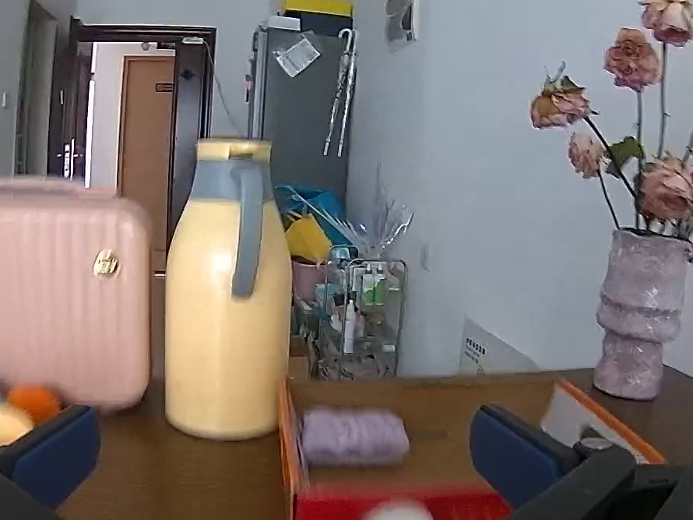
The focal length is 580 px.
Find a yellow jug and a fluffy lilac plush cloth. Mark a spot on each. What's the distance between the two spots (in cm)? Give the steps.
Yellow jug: at (227, 270), depth ≈ 57.3 cm
Fluffy lilac plush cloth: at (335, 435), depth ≈ 54.5 cm
Difference in the image plane ≈ 19.1 cm
Depth difference = 57.3 - 54.5 = 2.8 cm
Straight-line distance = √(difference in the image plane² + depth difference²) = √(19.1² + 2.8²) = 19.3 cm
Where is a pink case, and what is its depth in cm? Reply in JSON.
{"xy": [19, 277], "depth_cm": 57.8}
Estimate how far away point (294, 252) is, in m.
2.98
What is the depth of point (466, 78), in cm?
181.0
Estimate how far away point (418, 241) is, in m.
2.24
